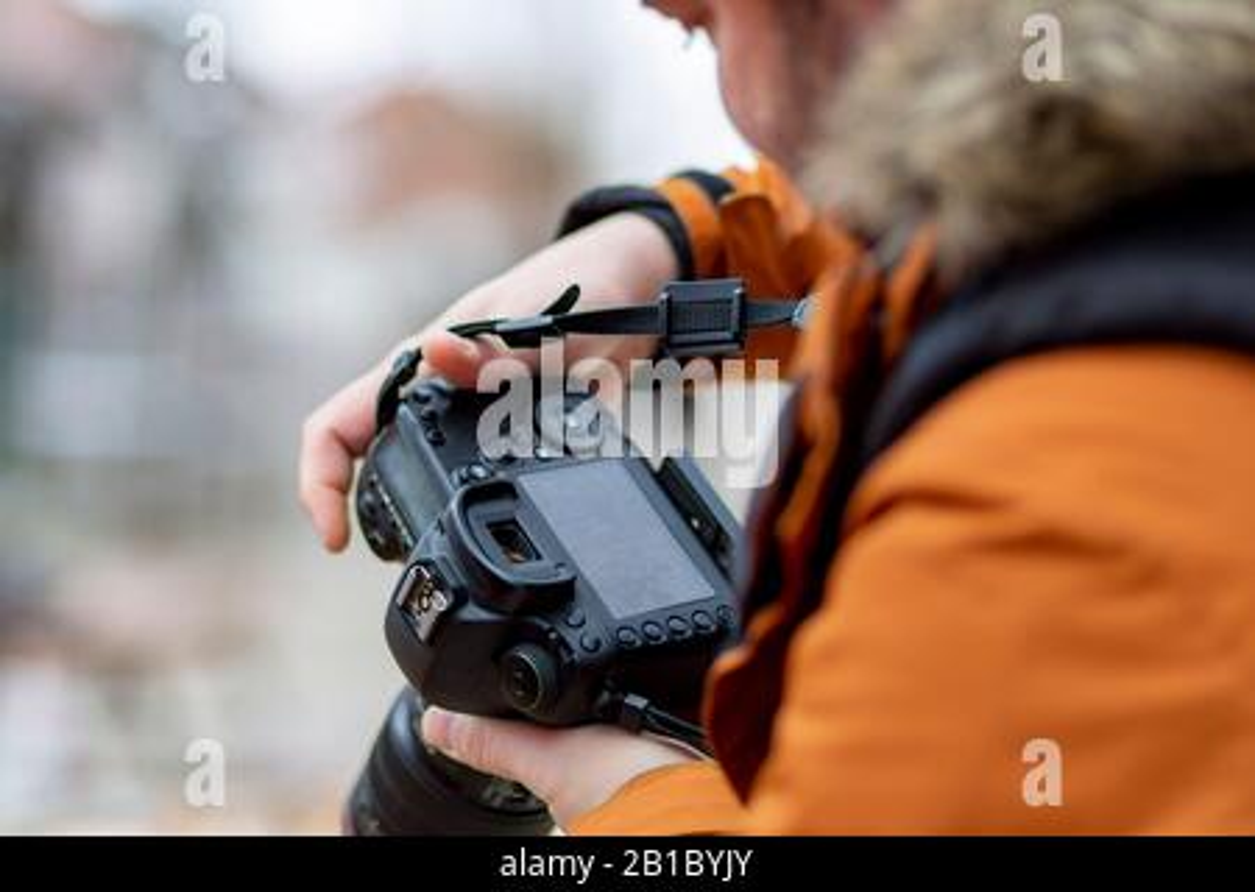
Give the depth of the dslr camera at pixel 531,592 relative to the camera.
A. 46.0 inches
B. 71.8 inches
A
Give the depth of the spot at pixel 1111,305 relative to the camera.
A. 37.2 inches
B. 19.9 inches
A
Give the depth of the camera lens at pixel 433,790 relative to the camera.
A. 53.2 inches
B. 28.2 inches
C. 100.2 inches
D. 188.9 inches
A
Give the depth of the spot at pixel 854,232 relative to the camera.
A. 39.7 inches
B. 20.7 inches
A
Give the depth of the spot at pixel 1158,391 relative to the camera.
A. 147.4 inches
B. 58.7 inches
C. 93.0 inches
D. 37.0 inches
D
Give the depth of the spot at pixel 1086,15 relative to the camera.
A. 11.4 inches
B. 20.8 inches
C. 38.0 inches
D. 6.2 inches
C
